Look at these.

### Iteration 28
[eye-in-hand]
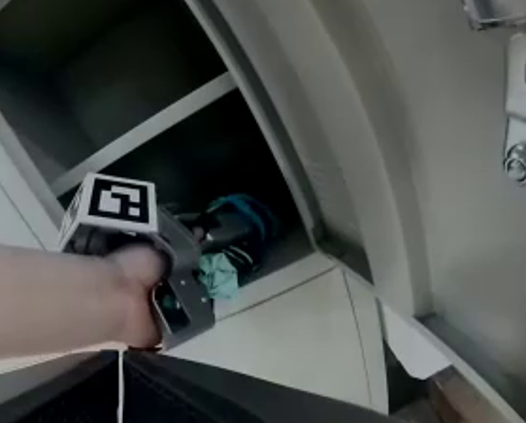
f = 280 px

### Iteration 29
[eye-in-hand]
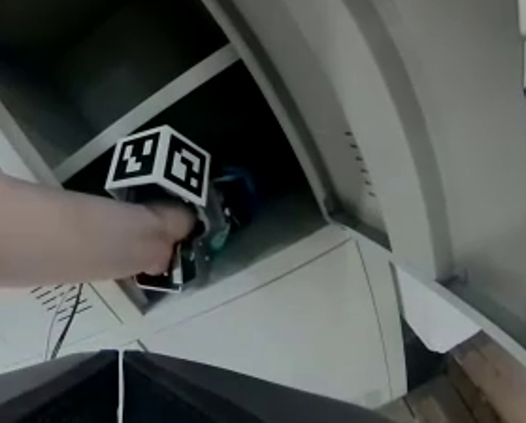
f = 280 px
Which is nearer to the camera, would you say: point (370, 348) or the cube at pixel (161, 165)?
the cube at pixel (161, 165)
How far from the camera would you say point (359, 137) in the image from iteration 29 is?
0.191 m
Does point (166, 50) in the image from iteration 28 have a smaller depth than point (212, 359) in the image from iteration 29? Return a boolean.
false
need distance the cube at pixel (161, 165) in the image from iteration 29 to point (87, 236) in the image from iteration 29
0.097 m
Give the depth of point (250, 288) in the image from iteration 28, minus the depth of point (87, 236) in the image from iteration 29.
0.140 m
